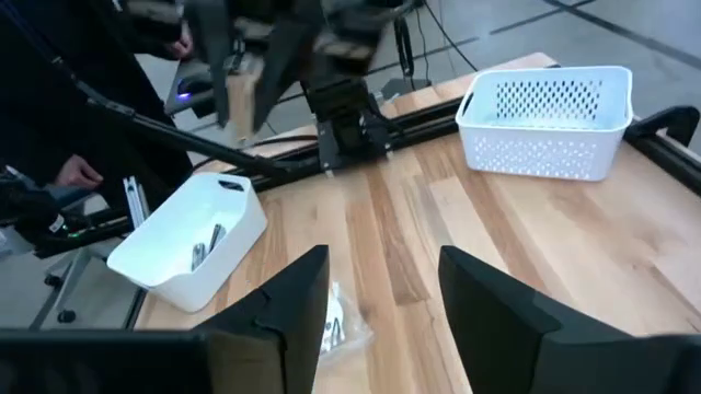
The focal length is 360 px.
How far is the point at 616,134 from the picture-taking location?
387 millimetres

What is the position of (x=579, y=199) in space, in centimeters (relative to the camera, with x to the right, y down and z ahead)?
(28.0, 0.1, 43.5)

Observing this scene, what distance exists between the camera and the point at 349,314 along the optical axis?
410 millimetres

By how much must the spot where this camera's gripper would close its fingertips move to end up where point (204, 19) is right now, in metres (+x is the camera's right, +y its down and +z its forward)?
(-0.103, -0.131, 0.111)

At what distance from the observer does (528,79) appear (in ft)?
1.74

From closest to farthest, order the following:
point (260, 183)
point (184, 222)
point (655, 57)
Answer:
point (184, 222) < point (260, 183) < point (655, 57)

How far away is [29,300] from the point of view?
1831mm

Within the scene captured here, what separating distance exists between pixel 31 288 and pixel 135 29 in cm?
234.4

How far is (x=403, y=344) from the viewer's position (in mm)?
368

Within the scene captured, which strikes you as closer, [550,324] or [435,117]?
[550,324]

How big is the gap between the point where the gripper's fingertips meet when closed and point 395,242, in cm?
36.4

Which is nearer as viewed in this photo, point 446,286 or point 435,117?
point 446,286

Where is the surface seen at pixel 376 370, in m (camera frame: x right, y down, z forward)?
(0.024, 0.172, 0.356)

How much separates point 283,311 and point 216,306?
460 mm

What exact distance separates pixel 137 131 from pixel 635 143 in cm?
70.1

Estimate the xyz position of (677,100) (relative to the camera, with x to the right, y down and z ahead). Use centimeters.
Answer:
(159.9, -48.6, 173.7)

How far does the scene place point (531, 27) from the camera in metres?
2.68

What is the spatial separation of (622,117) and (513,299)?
1.531ft

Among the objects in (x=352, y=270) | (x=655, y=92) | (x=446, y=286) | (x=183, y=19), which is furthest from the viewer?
(x=655, y=92)

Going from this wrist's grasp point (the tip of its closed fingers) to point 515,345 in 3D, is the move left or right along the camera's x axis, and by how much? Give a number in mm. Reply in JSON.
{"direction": "right", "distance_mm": 19}

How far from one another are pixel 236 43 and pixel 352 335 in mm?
306

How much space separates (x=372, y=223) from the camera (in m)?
0.50

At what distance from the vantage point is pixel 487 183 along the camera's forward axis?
0.50 meters

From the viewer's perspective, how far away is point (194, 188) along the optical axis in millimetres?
573

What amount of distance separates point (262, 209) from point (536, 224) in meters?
0.41

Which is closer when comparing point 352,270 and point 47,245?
point 352,270

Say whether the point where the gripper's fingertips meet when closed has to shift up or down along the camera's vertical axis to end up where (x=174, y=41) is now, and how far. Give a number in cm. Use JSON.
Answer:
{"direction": "up", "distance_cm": 13.5}
